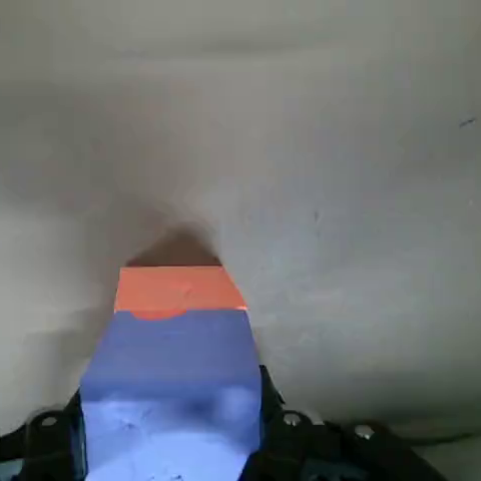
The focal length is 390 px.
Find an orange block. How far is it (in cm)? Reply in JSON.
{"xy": [156, 293], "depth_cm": 18.8}
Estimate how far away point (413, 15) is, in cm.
20.9
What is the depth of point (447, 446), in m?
0.289
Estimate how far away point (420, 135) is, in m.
0.228
